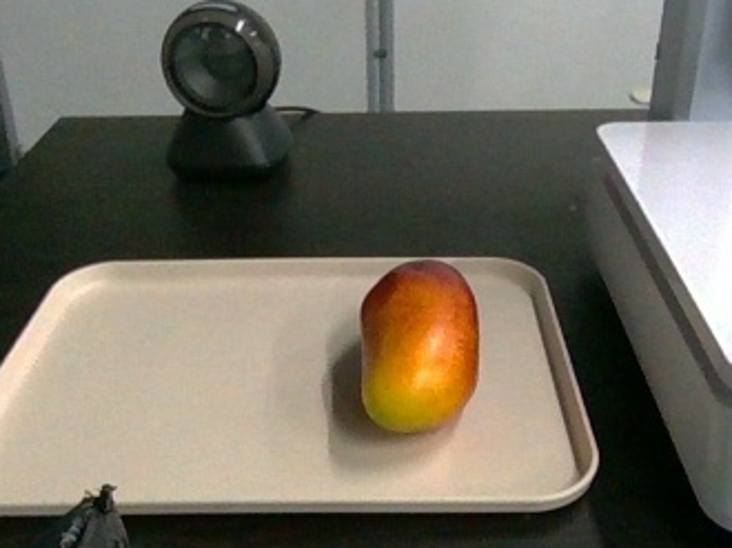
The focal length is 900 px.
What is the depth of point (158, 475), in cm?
41.8
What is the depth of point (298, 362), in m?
0.495
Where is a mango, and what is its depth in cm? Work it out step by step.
Pixel: (422, 344)
Opposite edges: (362, 347), (480, 347)
Span in the image = 480 - 362 = 118 px
True span ≈ 5.7 cm
Distance = focal length × true span / span in the image = 900 × 5.7 / 118 = 43.5 cm
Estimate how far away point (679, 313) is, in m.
0.396
